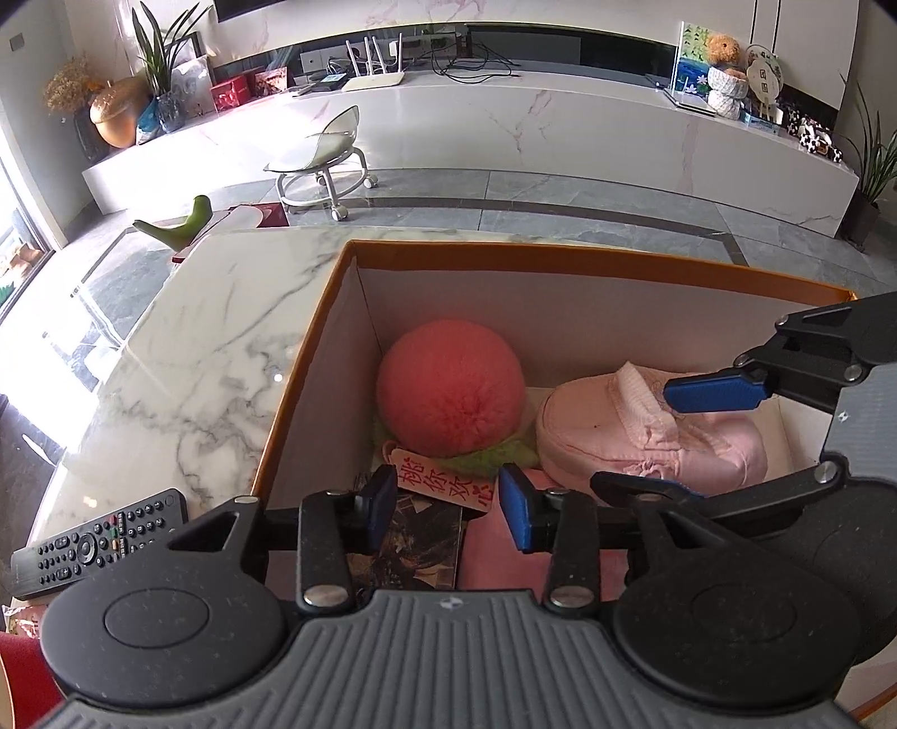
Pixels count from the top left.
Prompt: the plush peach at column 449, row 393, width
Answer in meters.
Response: 0.075 meters wide.

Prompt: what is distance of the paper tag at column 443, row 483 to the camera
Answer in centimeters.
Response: Estimated at 20.5 centimeters.

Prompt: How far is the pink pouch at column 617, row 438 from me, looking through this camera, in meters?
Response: The depth is 0.183 meters.

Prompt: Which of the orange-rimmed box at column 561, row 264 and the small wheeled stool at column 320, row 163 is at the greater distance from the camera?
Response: The small wheeled stool is deeper.

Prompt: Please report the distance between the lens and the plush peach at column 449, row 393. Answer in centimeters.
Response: It's 19.6 centimeters away.

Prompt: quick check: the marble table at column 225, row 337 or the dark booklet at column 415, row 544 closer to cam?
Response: The dark booklet is in front.

